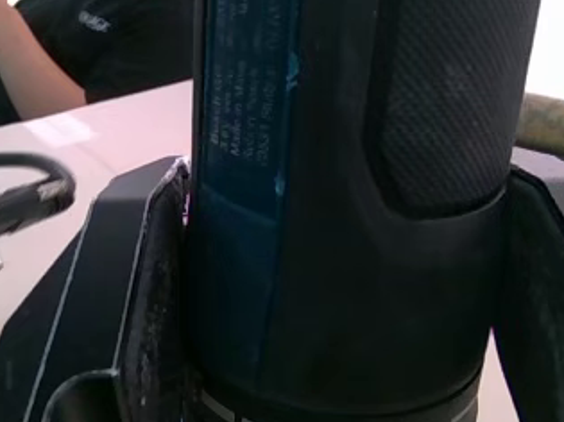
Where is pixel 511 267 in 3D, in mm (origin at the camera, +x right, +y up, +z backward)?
(26, -6, -81)

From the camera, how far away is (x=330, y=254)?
7.1 cm

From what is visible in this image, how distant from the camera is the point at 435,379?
3.14 inches

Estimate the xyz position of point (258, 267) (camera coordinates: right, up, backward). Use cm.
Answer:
(-0.3, -0.6, -7.4)

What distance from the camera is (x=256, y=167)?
0.071 metres

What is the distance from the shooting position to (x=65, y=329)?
0.062m

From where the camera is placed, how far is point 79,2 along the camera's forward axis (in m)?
1.060

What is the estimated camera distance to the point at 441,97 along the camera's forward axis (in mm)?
67

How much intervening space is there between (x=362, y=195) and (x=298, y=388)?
0.078 ft

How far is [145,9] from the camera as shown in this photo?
102.9 centimetres

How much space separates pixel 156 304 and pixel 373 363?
2.4cm

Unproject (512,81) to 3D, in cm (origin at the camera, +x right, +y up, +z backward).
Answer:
(2.3, 1.3, -7.1)

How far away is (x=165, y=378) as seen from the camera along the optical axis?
0.076 m

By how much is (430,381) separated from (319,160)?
30 millimetres

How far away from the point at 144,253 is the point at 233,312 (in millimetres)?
13

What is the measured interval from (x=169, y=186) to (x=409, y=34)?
0.116 feet

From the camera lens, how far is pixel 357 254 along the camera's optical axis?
0.071 metres
